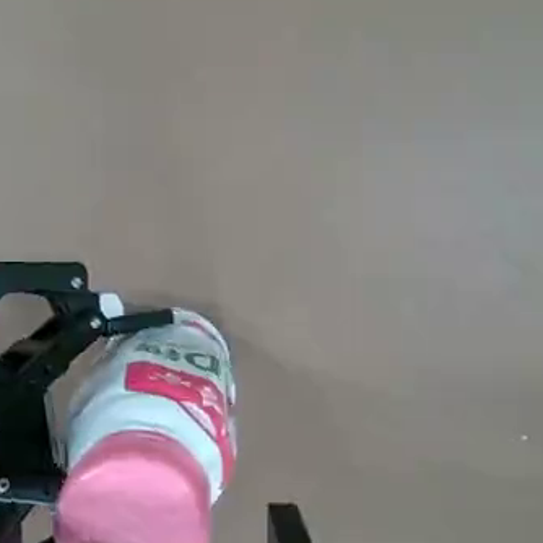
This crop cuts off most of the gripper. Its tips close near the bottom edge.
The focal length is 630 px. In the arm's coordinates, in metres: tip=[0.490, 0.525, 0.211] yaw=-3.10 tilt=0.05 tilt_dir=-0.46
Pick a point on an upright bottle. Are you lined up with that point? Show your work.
Upright bottle: at (150, 431)
Where the gripper would land: (148, 524)
Offset right in the image ≈ -0.001 m
Offset up in the image ≈ 0.018 m
Image right, in the arm's axes = (cos(yaw), sin(yaw)) = (cos(-3.10), sin(-3.10)) = (-0.999, -0.042)
Image up, in the arm's axes = (-sin(yaw), cos(yaw)) = (0.042, -0.999)
Move = offset right · image right + offset up · image up = -0.001 · (-0.999, -0.042) + 0.018 · (0.042, -0.999) = (0.002, -0.018) m
New position = tip + move = (0.490, 0.525) + (0.002, -0.018) = (0.492, 0.507) m
Length of the move = √(0.002² + (-0.018)²) = 0.018 m
Lined up (within 0.02 m)? 0.018 < 0.02, so yes
